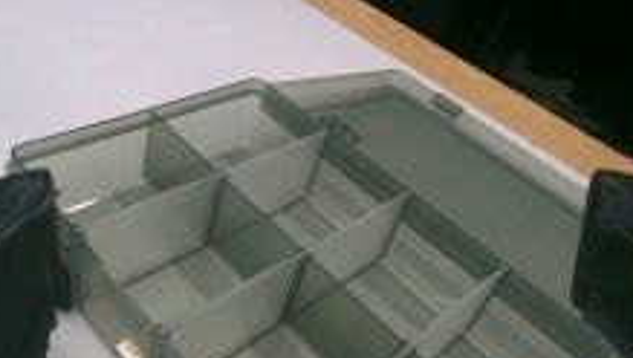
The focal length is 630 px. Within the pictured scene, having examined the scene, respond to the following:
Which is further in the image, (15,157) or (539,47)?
(539,47)

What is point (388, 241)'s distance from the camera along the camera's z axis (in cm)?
28.3

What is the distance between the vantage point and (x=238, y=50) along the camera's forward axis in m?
0.416

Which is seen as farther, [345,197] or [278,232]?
[345,197]

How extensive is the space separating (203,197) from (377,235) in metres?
0.075

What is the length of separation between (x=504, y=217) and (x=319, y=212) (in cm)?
10.6

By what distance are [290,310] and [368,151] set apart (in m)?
0.134

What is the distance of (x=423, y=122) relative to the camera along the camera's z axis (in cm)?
39.4

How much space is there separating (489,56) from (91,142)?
145.4cm

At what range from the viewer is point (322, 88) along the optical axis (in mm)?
361

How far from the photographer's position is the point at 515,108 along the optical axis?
0.491 meters

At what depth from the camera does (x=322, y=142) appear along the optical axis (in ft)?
0.954

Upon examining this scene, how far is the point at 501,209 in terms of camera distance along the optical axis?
35.0 cm

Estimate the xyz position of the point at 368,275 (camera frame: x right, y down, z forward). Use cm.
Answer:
(2.2, 4.3, 28.2)

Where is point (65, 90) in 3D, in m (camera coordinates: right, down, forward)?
(-0.137, -0.048, 0.332)

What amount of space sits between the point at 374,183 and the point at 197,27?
0.212 m

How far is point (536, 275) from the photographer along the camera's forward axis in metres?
0.318

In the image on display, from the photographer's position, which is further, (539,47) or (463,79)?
(539,47)

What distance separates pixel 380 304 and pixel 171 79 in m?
0.186

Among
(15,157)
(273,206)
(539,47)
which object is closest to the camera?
(15,157)

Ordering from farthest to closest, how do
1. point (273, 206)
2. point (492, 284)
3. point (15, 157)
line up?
point (273, 206) → point (492, 284) → point (15, 157)

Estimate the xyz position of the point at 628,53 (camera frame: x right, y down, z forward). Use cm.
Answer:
(85.8, -34.9, 179.5)

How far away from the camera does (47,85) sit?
1.089ft
